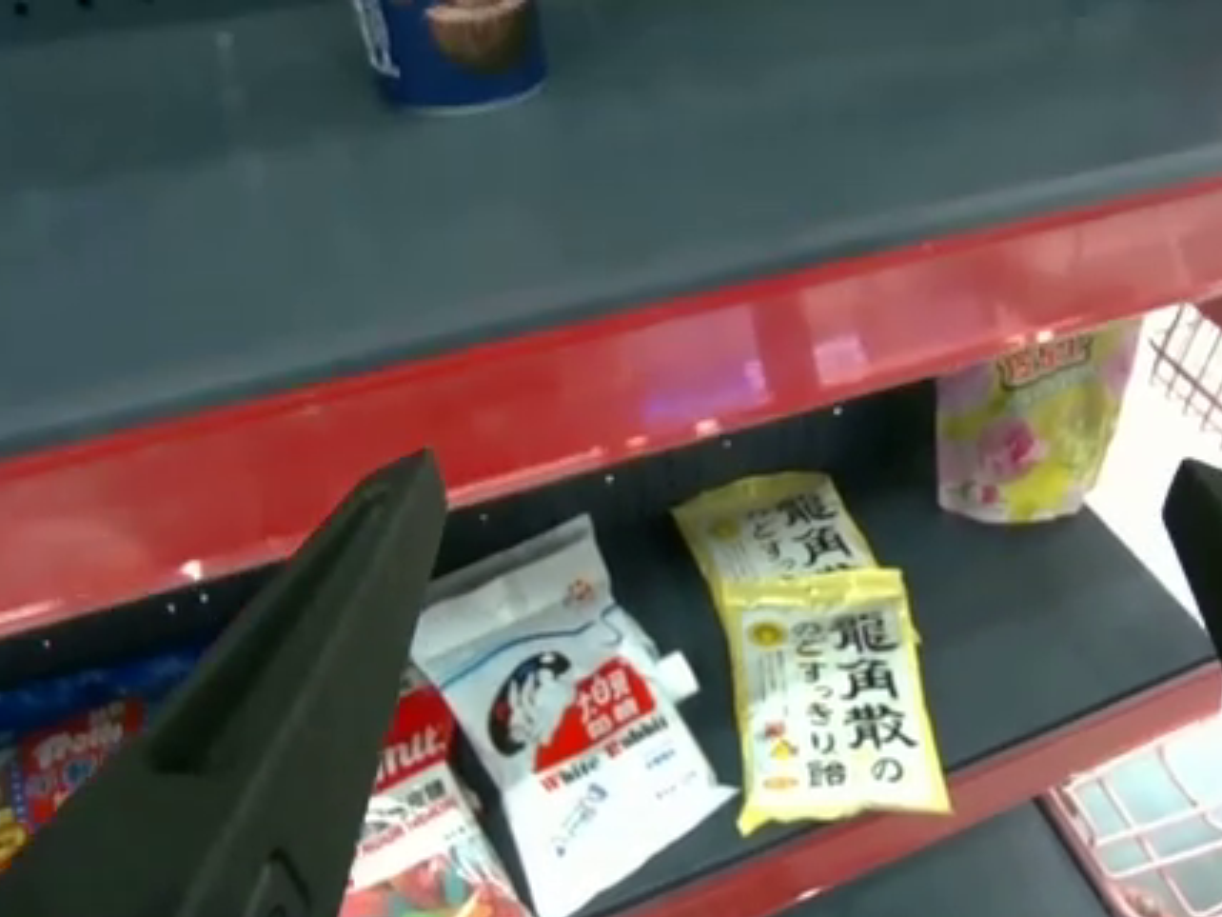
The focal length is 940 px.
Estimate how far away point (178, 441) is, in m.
0.230
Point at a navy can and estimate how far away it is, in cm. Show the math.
Position in the image: (452, 47)
Opposite edges: (369, 55), (543, 55)
Apparent span = 543 - 369 = 174 px
Physical span ≈ 6.5 cm
Depth = focal length × physical span / apparent span = 940 × 6.5 / 174 = 35.1 cm
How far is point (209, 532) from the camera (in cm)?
24.0
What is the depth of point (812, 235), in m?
0.272
